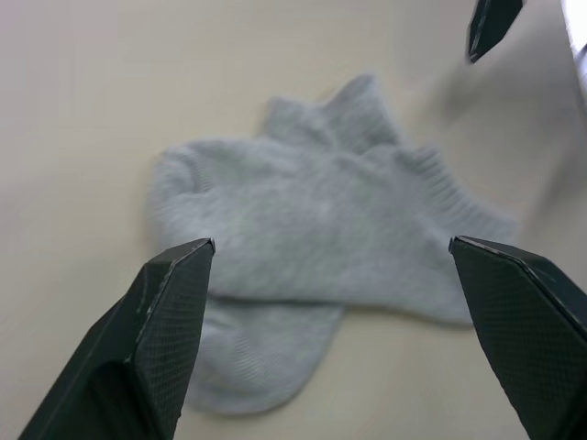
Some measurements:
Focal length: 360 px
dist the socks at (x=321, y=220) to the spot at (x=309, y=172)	2.8 centimeters
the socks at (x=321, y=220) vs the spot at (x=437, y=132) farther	The spot at (x=437, y=132)
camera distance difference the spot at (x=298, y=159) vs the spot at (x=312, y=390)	4.1 centimeters
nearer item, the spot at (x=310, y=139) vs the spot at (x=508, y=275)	The spot at (x=508, y=275)
